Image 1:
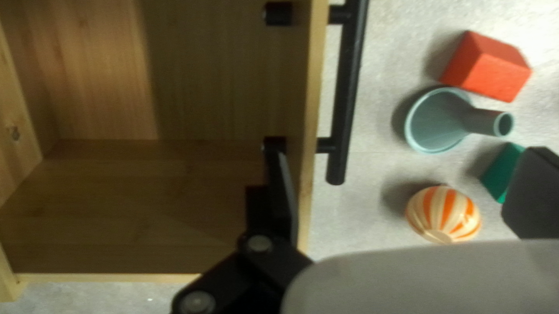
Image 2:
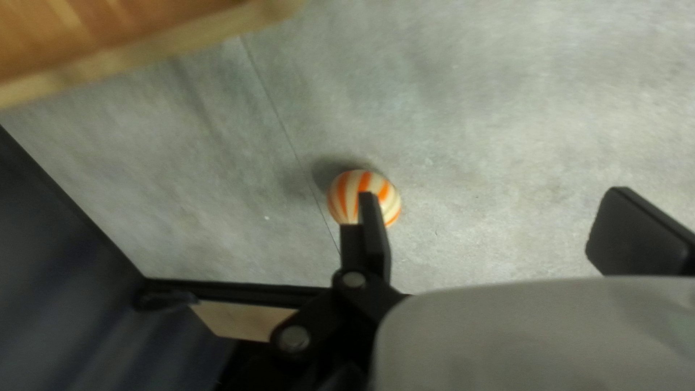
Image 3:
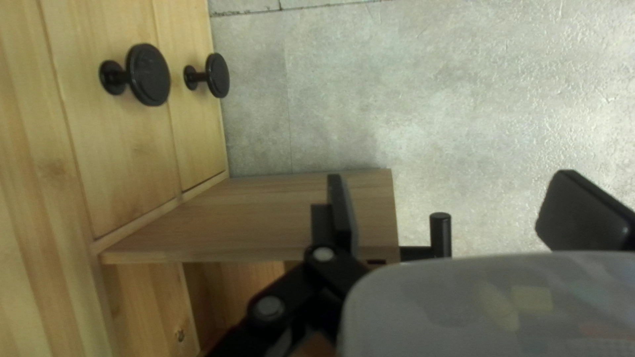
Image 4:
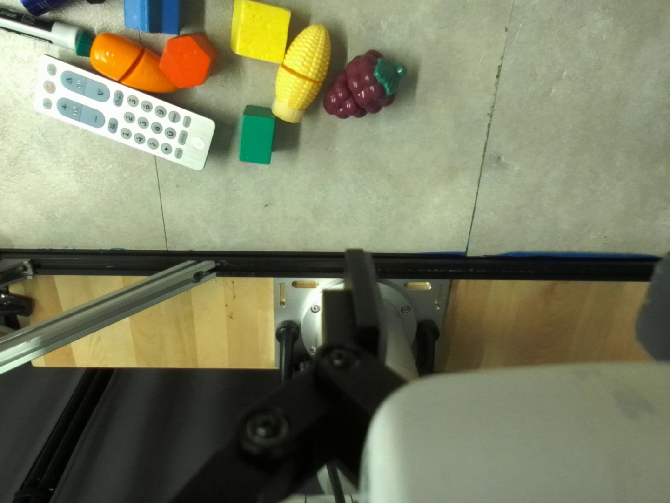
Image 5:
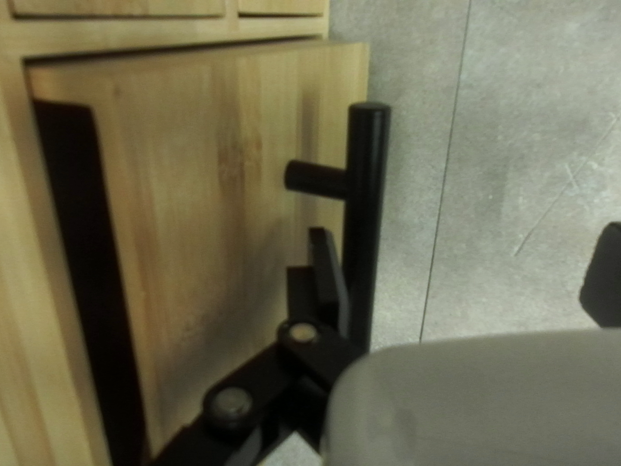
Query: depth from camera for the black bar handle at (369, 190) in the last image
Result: About 14 centimeters
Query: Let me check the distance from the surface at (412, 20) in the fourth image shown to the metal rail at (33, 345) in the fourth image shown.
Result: About 40 centimeters
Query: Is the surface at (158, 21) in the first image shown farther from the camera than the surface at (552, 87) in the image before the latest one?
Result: No
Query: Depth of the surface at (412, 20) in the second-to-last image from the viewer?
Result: About 41 centimeters
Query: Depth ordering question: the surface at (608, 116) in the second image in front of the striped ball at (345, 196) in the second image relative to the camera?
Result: Yes
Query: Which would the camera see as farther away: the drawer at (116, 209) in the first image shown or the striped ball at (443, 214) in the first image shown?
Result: The striped ball
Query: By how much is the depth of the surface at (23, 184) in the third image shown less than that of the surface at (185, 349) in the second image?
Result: 56 centimeters
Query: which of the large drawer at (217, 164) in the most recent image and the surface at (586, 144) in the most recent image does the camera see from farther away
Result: The surface at (586, 144) in the most recent image
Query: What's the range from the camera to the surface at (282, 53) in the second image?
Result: About 25 centimeters
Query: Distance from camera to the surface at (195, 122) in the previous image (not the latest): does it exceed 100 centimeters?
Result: No
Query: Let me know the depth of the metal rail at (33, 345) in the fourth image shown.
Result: About 36 centimeters
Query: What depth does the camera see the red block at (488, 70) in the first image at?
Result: About 27 centimeters
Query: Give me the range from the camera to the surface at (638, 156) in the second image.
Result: About 23 centimeters
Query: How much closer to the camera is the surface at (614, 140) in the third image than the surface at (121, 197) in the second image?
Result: 15 centimeters
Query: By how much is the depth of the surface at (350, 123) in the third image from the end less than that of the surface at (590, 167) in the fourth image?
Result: 20 centimeters
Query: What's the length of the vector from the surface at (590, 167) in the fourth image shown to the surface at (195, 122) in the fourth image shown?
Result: About 37 centimeters
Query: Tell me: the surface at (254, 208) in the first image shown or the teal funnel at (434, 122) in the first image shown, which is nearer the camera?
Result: The surface at (254, 208) in the first image shown
